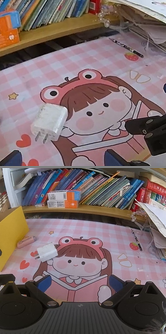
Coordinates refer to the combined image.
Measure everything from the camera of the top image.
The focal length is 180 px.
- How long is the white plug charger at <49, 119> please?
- Best guess, 6.3 centimetres.
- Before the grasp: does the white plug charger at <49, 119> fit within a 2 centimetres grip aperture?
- no
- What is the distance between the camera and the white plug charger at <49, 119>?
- Around 27.2 centimetres.
